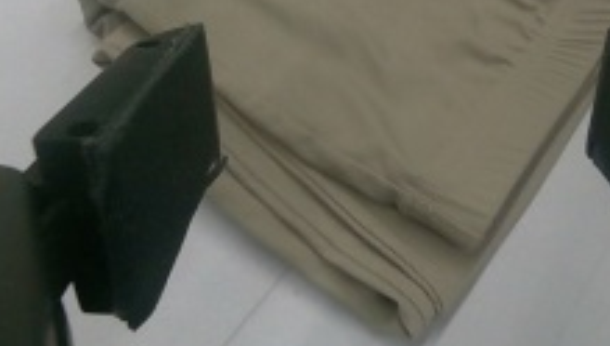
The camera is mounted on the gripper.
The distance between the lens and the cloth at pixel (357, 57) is 23.3 cm.
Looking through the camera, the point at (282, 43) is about 23.0 cm away.
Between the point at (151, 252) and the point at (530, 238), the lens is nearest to the point at (151, 252).
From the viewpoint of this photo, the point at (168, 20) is 22.3 cm away.
